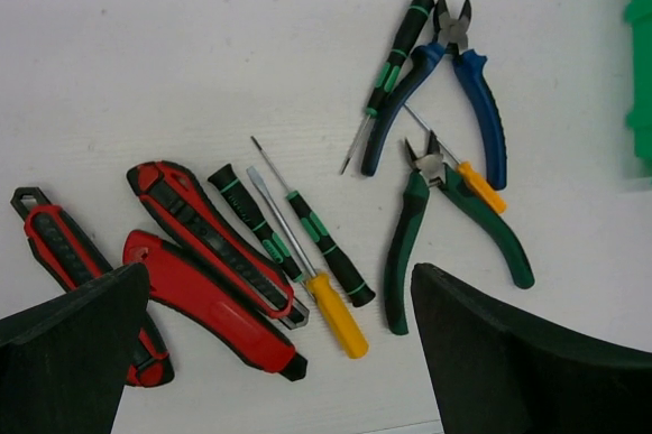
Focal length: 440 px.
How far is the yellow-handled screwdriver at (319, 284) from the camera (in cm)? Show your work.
Actual span ≈ 15.6 cm
Opposite edges: (251, 168), (361, 356)
Span in the image = sqrt((361 - 251)^2 + (356 - 168)^2) = 218 px
Depth = focal length * actual span / span in the image = 440 * 15.6 / 218 = 31.5 cm
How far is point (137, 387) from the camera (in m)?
0.301
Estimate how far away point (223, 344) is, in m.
0.311
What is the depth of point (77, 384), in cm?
10.2
